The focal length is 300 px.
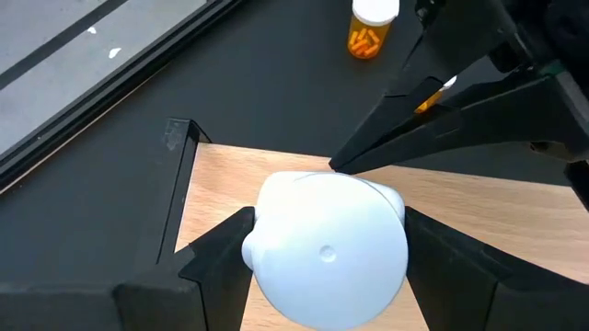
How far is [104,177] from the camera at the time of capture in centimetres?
32.1

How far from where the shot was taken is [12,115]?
121.9 centimetres

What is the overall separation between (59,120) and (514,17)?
39.3cm

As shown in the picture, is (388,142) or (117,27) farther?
(117,27)

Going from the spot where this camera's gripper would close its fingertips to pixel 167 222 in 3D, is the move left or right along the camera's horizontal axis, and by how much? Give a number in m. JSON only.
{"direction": "left", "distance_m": 0.067}

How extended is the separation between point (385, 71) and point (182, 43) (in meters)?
0.238

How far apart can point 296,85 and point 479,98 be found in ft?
0.848

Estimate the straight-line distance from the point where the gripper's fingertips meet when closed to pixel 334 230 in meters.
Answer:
0.038

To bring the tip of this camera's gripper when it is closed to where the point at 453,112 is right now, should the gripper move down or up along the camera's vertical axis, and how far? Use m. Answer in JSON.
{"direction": "up", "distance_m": 0.038}

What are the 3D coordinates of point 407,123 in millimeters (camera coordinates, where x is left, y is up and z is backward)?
(-44, 18, -119)

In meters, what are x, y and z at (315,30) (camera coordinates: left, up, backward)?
(-0.022, 0.166, -0.357)

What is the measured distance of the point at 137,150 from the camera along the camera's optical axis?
328 mm

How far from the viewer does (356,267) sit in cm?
7.1

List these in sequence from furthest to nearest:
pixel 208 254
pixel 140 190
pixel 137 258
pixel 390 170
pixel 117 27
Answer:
pixel 117 27 > pixel 140 190 > pixel 390 170 > pixel 137 258 > pixel 208 254

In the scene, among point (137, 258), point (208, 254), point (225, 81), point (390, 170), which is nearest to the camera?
point (208, 254)

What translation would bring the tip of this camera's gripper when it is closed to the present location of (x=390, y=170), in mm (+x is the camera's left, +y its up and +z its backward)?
(-42, 18, -56)

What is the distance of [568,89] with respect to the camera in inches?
3.27

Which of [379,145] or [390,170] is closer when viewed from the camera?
[379,145]

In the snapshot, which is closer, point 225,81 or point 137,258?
point 137,258

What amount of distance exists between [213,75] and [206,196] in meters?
0.225

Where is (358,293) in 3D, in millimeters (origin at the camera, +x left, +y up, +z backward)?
(-15, -30, -72)

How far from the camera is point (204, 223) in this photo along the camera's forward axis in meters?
0.160

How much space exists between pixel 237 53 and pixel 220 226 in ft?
1.022

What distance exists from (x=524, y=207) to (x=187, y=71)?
0.343 metres

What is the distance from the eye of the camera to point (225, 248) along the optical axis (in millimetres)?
73

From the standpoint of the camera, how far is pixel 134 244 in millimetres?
303

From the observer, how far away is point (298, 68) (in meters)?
0.346
